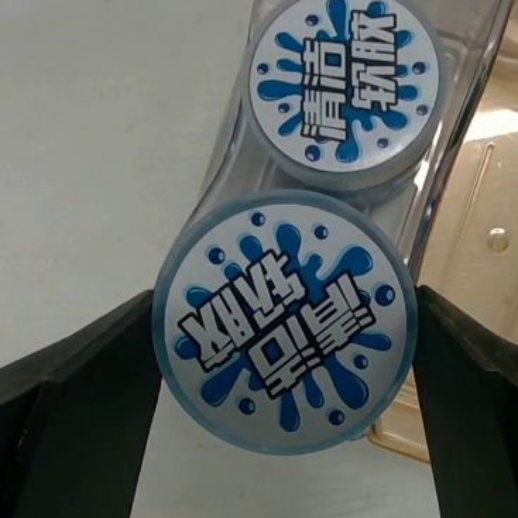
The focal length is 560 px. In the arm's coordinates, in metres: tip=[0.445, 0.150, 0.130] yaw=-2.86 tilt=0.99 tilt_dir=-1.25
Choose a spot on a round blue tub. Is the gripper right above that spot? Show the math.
Round blue tub: at (285, 338)
Spot straight below the gripper: (288, 300)
Gap right in the picture ~ 0.001 m
Gap up in the picture ~ -0.008 m
Picture right, in the arm's axes = (cos(yaw), sin(yaw)) = (cos(-2.86), sin(-2.86)) = (-0.961, -0.278)
Picture up, in the arm's axes = (-sin(yaw), cos(yaw)) = (0.278, -0.961)
Move = gap right * picture right + gap up * picture up = 0.001 * (-0.961, -0.278) + (-0.008) * (0.278, -0.961) = (-0.003, 0.007) m
New position = tip + move = (0.445, 0.150) + (-0.003, 0.007) = (0.442, 0.157) m
Length of the move = sqrt((-0.003)**2 + 0.007**2) = 0.008 m
Lined up (within 0.02 m)? 0.008 < 0.02, so yes
